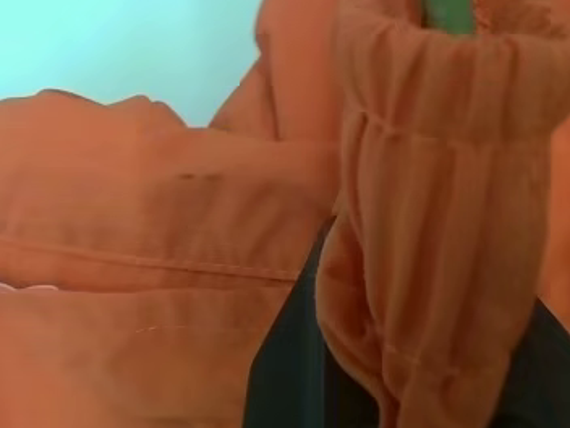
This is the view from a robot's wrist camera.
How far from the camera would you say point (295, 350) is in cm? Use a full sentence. Point (295, 350) appears at a camera distance of 6.3 centimeters.
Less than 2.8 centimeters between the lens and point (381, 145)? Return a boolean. False
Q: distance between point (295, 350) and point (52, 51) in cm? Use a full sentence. Point (295, 350) and point (52, 51) sit about 17.5 centimeters from each other.
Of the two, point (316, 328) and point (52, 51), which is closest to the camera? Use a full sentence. From the camera's viewpoint, the closer of point (316, 328) and point (52, 51) is point (316, 328).
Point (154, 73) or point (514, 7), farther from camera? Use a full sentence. Out of point (154, 73) and point (514, 7), the one further from the camera is point (154, 73).
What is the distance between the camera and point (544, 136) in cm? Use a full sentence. Relative to the camera, point (544, 136) sits at a depth of 5.4 centimeters.
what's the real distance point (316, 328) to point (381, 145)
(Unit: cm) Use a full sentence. Point (381, 145) lies at a distance from point (316, 328) of about 1.9 centimeters.
